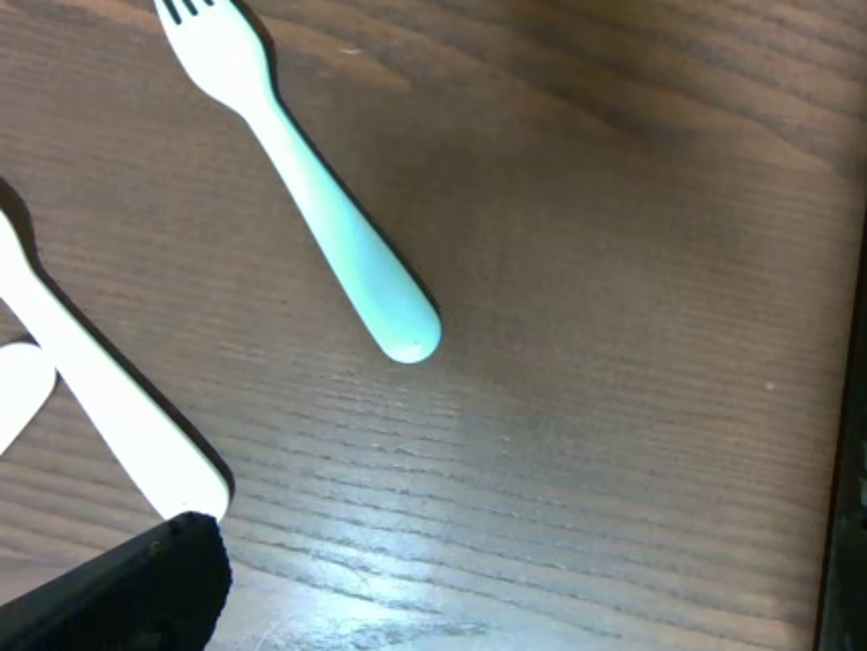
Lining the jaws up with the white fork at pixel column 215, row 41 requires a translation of 10.3 cm left and 5.9 cm up.
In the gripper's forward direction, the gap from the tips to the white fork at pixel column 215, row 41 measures 16.6 cm.
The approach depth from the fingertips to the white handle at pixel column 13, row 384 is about 11.3 cm.
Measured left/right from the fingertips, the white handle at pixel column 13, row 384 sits 16.9 cm left.
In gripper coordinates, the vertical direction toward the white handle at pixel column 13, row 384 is down.
